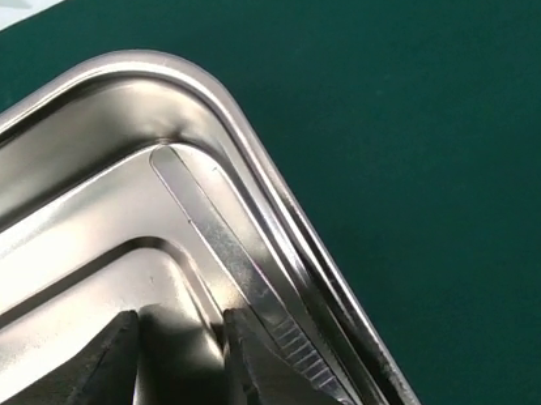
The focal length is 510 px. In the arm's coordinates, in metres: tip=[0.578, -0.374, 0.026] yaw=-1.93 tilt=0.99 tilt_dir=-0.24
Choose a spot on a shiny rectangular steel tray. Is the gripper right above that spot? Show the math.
Shiny rectangular steel tray: pixel (124, 190)
Where the gripper would land: (184, 316)
Gap right in the image ≈ -0.018 m
Gap up in the image ≈ 0.038 m
Image right, in the arm's axes = (cos(yaw), sin(yaw)) = (cos(-1.93), sin(-1.93)) = (-0.352, -0.936)
Image up, in the arm's axes = (-sin(yaw), cos(yaw)) = (0.936, -0.352)
Move = gap right × image right + gap up × image up = -0.018 × (-0.352, -0.936) + 0.038 × (0.936, -0.352) = (0.042, 0.003) m
New position = tip + move = (0.578, -0.374) + (0.042, 0.003) = (0.620, -0.371) m
Distance to move = √(0.042² + 0.003²) = 0.042 m
Lined up (within 0.02 m)? 0.042 ≥ 0.02, so no
